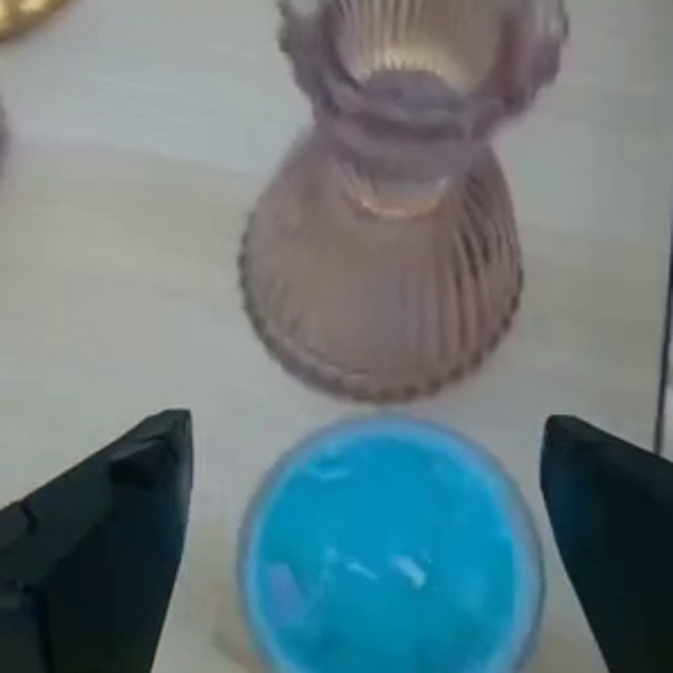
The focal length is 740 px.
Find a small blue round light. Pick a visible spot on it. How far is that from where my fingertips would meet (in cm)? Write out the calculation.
Where the fingertips would meet: pixel (372, 441), depth ≈ 10.9 cm
Small blue round light: pixel (393, 585), depth ≈ 12.6 cm
Forward = object depth - fingertip depth = 12.6 - 10.9 = 1.7 cm
Right of the fingertips ≈ 0.5 cm
Down from the fingertips ≈ 2.8 cm
Total distance = √(forward² + right² + down²) = √(1.7² + 0.5² + 2.8²) = 3.3 cm
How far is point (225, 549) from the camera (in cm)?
16.4
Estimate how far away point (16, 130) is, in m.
0.199
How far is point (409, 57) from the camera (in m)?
0.102
